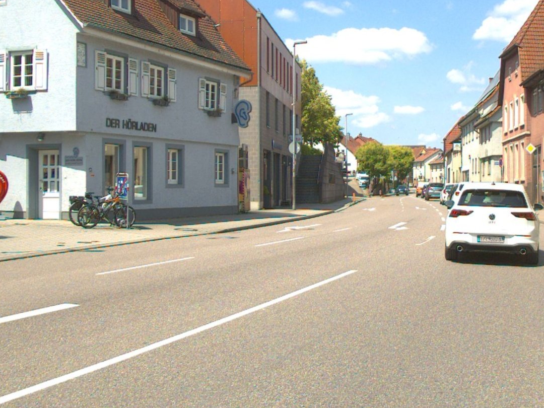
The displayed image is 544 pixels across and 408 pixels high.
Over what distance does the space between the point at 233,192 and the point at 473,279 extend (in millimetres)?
22090

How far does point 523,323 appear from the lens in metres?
8.77

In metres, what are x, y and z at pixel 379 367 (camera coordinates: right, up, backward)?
(0.89, -1.29, -6.73)

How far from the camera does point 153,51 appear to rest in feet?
91.4

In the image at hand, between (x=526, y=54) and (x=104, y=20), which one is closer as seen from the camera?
(x=104, y=20)

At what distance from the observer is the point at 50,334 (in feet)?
26.7

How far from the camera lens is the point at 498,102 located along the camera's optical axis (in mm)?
56147

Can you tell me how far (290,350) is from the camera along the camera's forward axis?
7.35 metres

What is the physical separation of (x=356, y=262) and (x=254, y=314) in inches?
235

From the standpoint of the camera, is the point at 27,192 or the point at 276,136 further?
the point at 276,136

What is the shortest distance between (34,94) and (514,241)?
16.9 m

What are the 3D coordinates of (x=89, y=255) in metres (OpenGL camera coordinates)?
(-3.93, -1.06, -18.00)

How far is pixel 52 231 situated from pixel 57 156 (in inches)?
158

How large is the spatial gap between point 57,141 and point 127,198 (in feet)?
10.8

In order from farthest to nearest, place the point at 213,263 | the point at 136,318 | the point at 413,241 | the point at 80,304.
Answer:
the point at 413,241 > the point at 213,263 > the point at 80,304 > the point at 136,318

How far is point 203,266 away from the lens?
14382mm

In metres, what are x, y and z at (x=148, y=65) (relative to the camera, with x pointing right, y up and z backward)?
(-4.24, 4.54, -28.25)

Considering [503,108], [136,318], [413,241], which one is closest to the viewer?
[136,318]

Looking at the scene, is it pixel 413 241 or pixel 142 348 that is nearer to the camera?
pixel 142 348

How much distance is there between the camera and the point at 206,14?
34.9 meters

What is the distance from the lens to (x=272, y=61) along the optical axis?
4572 centimetres

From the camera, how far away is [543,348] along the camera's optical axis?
24.6 feet

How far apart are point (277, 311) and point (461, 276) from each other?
455 cm
